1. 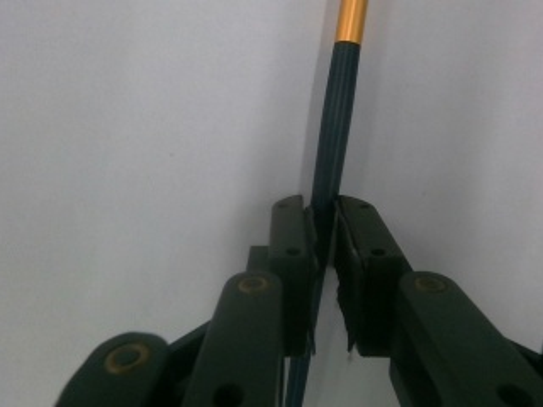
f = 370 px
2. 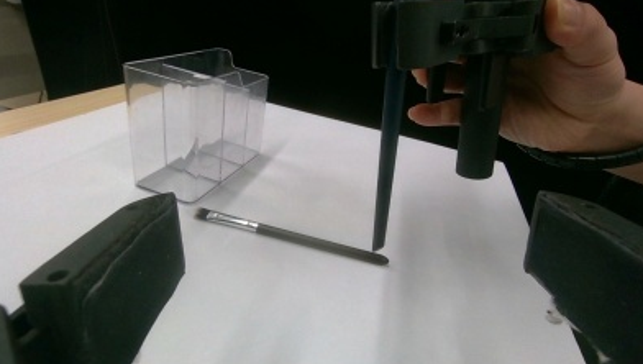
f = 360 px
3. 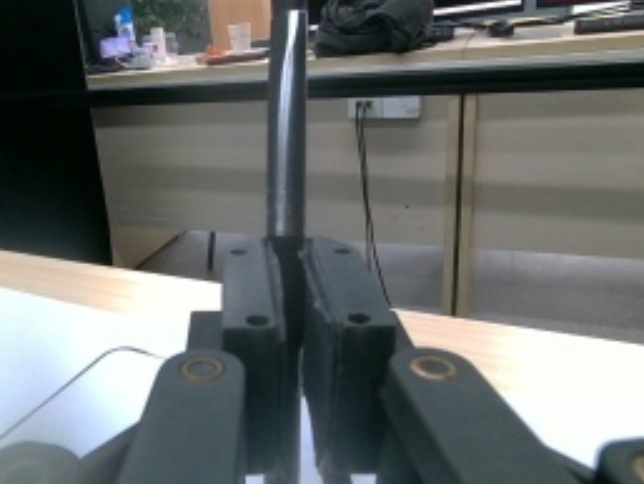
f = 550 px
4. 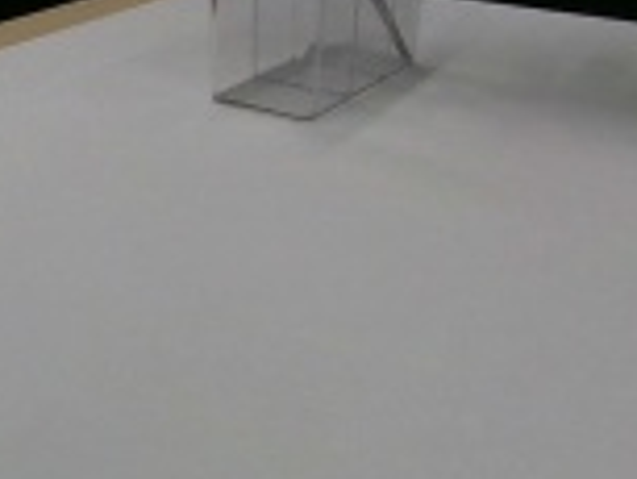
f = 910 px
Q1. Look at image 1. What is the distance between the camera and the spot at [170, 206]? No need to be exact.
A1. 0.11 metres

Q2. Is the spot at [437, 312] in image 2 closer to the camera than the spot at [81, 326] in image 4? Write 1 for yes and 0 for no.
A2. 1

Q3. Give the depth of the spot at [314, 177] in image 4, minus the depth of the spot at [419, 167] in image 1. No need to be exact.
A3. 0.28 metres

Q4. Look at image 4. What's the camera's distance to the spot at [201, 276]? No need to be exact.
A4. 0.31 metres

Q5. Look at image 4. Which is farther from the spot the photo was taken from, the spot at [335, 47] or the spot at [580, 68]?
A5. the spot at [580, 68]

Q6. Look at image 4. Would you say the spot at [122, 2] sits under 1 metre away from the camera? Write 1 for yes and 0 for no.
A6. 1

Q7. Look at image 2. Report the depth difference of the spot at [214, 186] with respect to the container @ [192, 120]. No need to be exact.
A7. 0.06 metres

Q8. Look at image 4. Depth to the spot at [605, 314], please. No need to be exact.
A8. 0.30 metres

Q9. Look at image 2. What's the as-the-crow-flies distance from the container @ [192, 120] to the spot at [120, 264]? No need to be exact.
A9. 0.21 metres

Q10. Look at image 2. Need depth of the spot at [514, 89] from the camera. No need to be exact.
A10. 0.23 metres

